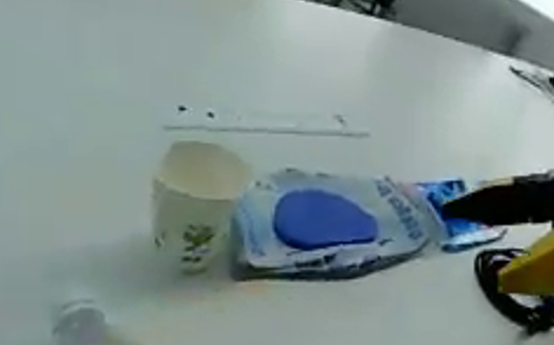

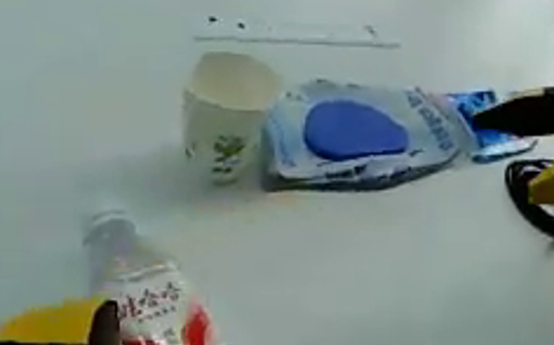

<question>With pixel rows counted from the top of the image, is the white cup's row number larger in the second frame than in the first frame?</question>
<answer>No.</answer>
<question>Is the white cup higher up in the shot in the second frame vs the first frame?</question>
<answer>Yes.</answer>
